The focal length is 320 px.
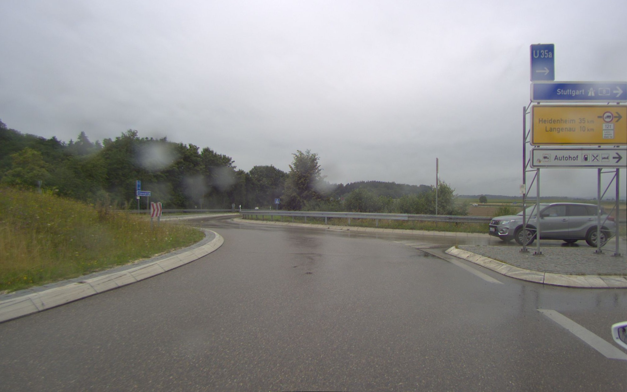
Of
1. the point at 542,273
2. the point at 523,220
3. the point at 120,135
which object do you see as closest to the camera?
the point at 542,273

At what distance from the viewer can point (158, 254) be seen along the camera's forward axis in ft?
23.8

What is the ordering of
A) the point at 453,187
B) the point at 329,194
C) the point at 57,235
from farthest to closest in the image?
the point at 329,194
the point at 453,187
the point at 57,235

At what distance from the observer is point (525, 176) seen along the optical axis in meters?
8.50

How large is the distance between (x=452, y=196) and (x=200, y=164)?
48.3 meters

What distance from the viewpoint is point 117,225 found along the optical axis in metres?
10.5

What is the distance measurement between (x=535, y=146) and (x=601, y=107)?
1.89 metres

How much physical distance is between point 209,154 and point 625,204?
6141cm

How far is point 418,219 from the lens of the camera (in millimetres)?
18485

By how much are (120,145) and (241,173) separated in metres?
25.5

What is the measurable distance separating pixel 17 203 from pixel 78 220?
4.55 ft

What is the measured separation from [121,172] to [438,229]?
45822 millimetres

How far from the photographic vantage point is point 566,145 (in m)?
8.24

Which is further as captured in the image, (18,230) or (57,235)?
(57,235)

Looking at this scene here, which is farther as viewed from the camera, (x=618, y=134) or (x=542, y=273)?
(x=618, y=134)

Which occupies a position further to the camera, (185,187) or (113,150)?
(185,187)

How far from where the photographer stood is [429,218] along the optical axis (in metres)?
17.2

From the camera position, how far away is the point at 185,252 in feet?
25.0

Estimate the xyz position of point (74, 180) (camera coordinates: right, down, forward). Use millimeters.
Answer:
(-29887, -2159, 39868)

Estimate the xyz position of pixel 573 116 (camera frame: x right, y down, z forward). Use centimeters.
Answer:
(661, -202, 824)

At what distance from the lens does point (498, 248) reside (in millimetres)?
9013

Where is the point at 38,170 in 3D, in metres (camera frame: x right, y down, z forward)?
(-29.93, -2.92, 34.68)

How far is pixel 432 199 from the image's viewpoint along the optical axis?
21.7m
